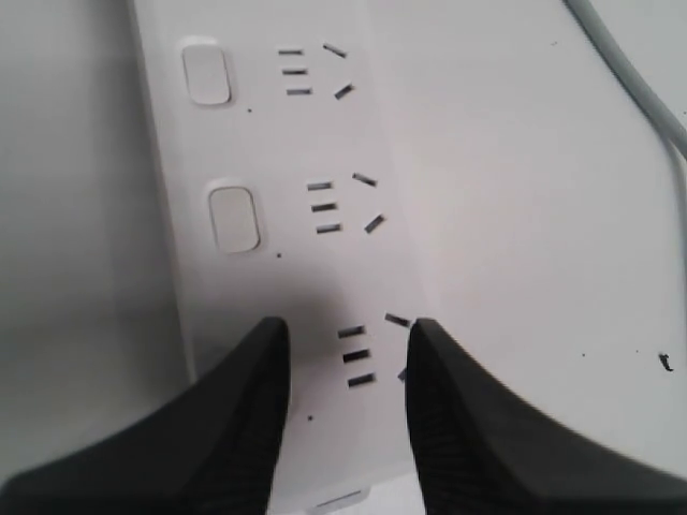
- how far forward along the approach axis is the strip at pixel 320,186 relative to the finger tips
Answer in centimeters.
- 4.9 cm.
- How much do the fingers need to go left or right to get in line with the strip at pixel 320,186 in centimeters?
- 0.8 cm left.
- Looking at the wrist feed, should the fingers be moved up or down to point at the strip at pixel 320,186?
- Up.
